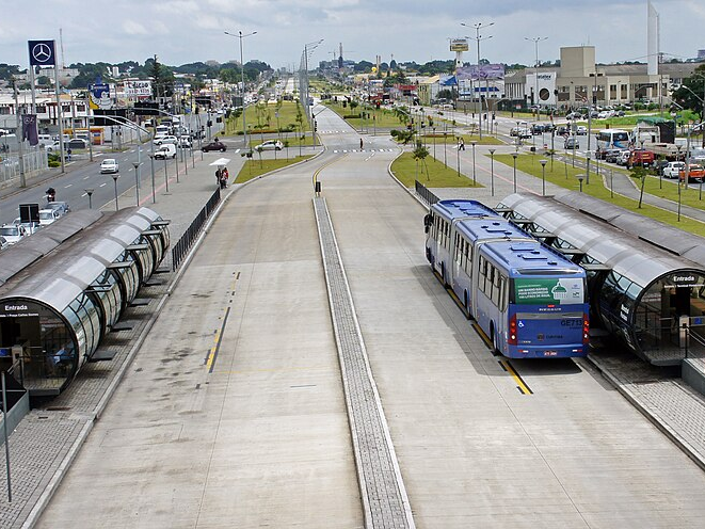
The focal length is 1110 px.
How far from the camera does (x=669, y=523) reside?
1727cm

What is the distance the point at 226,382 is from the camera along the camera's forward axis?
27.2 meters

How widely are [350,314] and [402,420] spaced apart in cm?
1120

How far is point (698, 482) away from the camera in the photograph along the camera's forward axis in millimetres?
19028

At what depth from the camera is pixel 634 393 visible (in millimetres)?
24675

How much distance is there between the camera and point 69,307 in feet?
85.4

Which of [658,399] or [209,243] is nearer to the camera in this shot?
[658,399]

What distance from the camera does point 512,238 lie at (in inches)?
1256

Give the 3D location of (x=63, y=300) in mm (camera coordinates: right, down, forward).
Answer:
(-6617, 820, 25968)

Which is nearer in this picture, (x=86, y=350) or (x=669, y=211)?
(x=86, y=350)

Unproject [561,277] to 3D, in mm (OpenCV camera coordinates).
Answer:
(5141, 328, 27096)

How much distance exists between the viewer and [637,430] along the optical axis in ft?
73.0

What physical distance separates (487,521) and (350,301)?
19021 mm

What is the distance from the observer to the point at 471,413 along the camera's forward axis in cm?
2373

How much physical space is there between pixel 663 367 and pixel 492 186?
164ft

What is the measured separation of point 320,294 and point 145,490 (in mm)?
18931

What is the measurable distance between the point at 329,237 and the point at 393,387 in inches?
1047

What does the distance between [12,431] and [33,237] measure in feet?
43.1

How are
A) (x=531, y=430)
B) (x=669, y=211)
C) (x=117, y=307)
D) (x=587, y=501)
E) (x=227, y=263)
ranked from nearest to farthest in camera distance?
(x=587, y=501), (x=531, y=430), (x=117, y=307), (x=227, y=263), (x=669, y=211)

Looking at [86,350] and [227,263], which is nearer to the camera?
[86,350]

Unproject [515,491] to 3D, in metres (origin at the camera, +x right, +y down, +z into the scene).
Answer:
(2.79, 3.88, 18.88)

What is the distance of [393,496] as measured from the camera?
60.4 feet

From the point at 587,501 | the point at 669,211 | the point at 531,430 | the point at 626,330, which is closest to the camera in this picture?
the point at 587,501
